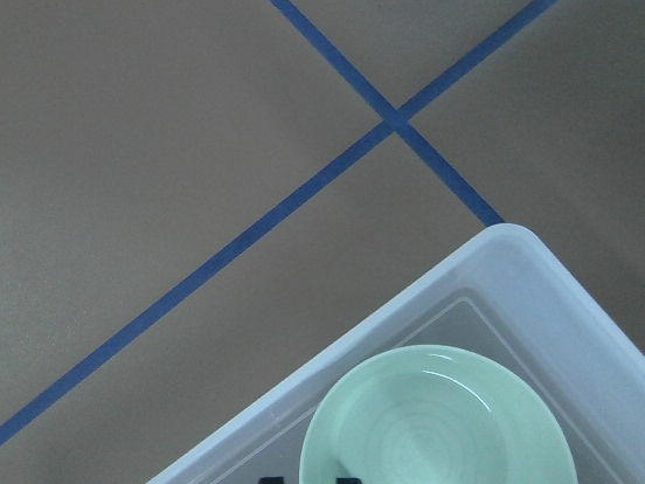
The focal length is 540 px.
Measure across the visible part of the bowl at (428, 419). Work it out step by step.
Physical size ≈ 11.5 cm
Edges: (312, 419), (555, 419)
Size in pixels = 555 − 312 = 243 px
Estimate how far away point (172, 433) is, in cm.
31.4
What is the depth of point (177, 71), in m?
0.374
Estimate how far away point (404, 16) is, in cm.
35.5
